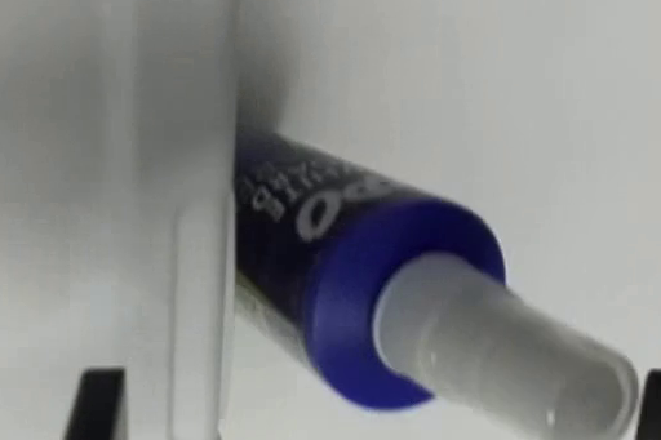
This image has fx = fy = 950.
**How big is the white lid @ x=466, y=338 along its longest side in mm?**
56 millimeters.

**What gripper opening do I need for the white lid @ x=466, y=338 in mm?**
21 millimeters.

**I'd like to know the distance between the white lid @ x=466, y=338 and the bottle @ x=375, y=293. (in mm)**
28 millimeters.

